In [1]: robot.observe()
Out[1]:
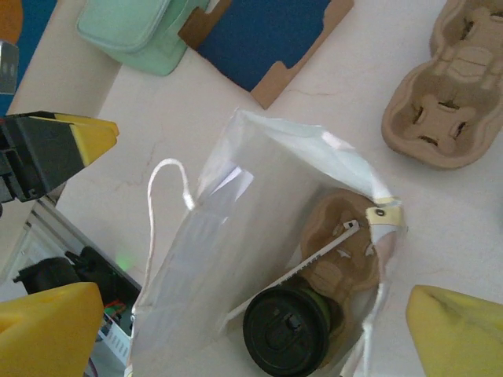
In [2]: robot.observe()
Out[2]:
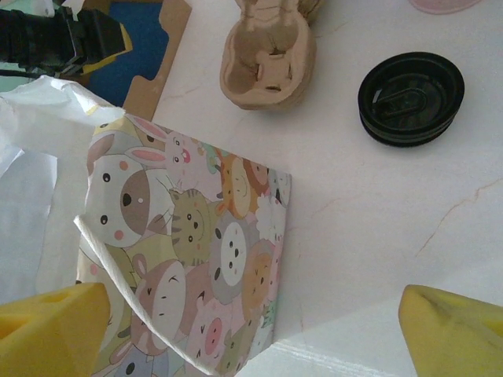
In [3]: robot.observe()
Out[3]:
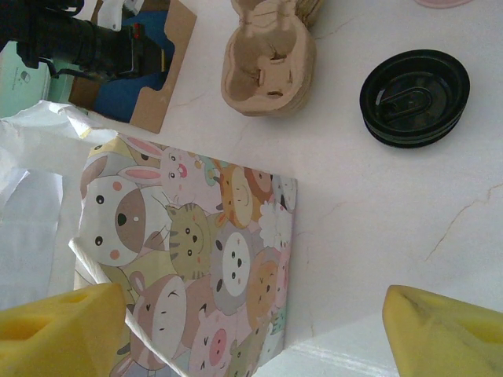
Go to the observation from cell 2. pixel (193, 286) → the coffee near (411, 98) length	26.9 cm
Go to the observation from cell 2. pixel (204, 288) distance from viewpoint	21.6 cm
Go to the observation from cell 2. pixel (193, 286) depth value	20.7 cm
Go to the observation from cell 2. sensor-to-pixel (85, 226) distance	14.0 cm
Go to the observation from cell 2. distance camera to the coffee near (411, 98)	30.4 cm
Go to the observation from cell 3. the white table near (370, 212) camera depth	33.2 cm
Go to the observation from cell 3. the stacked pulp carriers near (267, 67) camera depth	38.1 cm
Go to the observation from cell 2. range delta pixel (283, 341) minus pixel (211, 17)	-12.0 cm
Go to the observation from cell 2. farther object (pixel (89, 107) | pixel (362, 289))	pixel (362, 289)
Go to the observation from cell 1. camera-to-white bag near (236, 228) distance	26.7 cm
